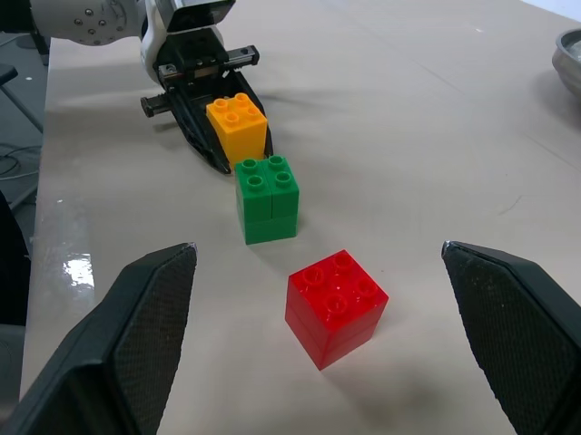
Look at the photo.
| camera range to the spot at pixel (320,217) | 0.23 metres |
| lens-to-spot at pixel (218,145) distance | 0.25 metres |
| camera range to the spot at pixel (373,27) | 0.48 metres |
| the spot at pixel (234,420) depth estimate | 0.14 metres |
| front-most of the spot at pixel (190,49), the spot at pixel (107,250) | the spot at pixel (107,250) |
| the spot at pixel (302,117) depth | 0.31 metres |
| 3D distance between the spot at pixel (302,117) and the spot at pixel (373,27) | 0.26 metres |
